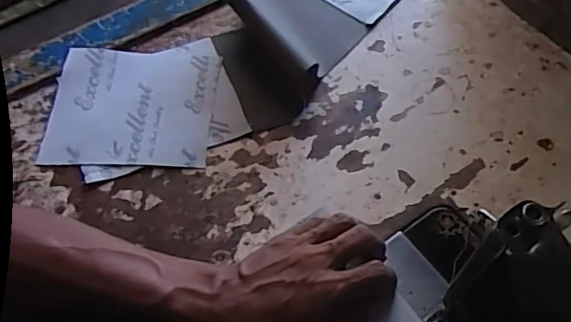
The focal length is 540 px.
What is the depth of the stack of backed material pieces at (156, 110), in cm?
55.7
